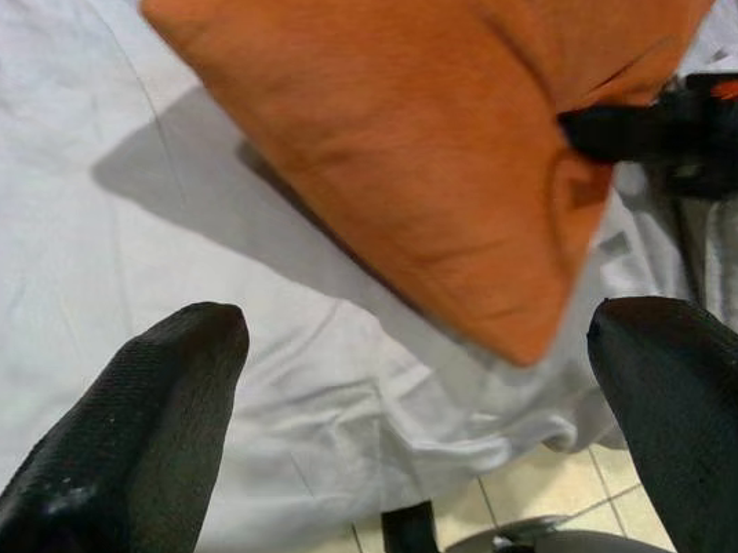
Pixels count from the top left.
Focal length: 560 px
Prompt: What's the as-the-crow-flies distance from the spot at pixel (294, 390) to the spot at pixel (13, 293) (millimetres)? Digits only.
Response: 122

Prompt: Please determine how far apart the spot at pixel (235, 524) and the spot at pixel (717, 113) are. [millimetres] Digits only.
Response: 292

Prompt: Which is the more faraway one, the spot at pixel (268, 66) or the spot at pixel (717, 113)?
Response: spot at pixel (717, 113)

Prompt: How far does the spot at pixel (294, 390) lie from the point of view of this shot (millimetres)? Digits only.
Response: 258

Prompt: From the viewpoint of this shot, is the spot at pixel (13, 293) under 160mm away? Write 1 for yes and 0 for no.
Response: 0

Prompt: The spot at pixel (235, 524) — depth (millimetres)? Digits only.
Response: 257

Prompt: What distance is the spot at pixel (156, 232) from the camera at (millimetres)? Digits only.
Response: 253

